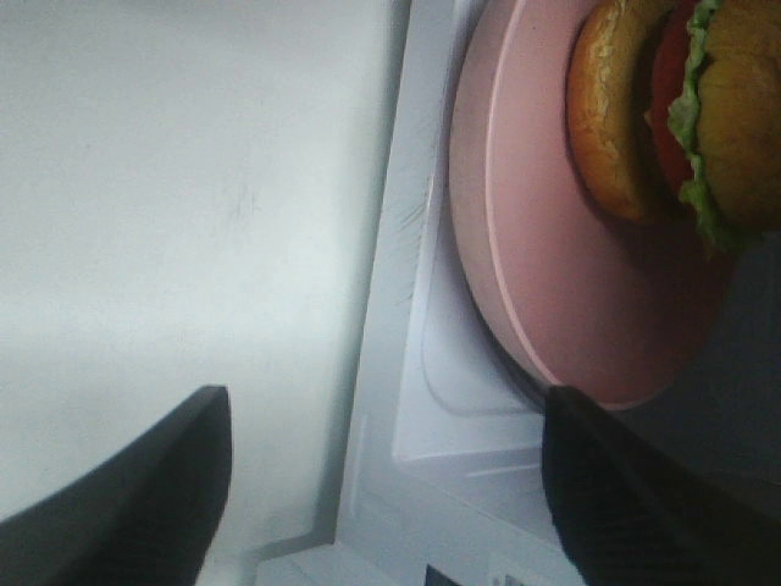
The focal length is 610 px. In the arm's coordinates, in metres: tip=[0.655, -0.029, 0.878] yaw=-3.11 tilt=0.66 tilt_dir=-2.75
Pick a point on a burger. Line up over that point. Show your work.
Burger: pixel (683, 110)
Spot straight below the gripper: (174, 312)
Error right in the image: about 0.161 m
Error up in the image: about 0.075 m
Image right, in the arm's axes = (cos(yaw), sin(yaw)) = (cos(-3.11), sin(-3.11)) = (-1.000, -0.032)
Image up, in the arm's axes = (-sin(yaw), cos(yaw)) = (0.032, -1.000)
Move = error right * image right + error up * image up = 0.161 * (-1.000, -0.032) + 0.075 * (0.032, -1.000) = (-0.159, -0.080) m
New position = tip + move = (0.655, -0.029) + (-0.159, -0.080) = (0.496, -0.109) m
Distance to move = sqrt((-0.159)^2 + (-0.080)^2) = 0.178 m
Lined up already (within 0.02 m)? 0.178 >= 0.02, so no
